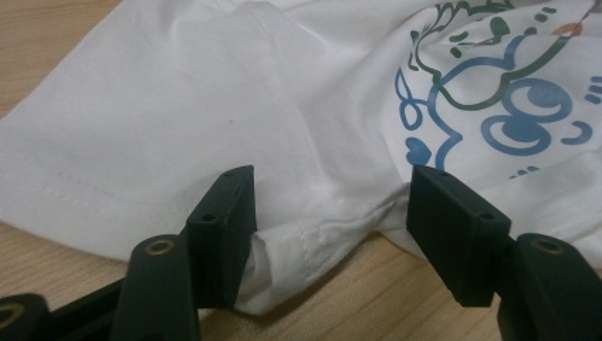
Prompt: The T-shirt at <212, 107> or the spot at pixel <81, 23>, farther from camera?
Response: the spot at pixel <81, 23>

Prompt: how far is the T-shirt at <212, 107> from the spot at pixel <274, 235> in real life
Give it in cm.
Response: 5.7 centimeters

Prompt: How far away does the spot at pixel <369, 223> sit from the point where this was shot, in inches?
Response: 3.7 inches

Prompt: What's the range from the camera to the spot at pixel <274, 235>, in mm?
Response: 85 millimeters

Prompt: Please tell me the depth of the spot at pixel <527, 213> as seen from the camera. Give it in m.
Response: 0.099 meters

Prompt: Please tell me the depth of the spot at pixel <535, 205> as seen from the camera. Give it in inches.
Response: 3.9 inches

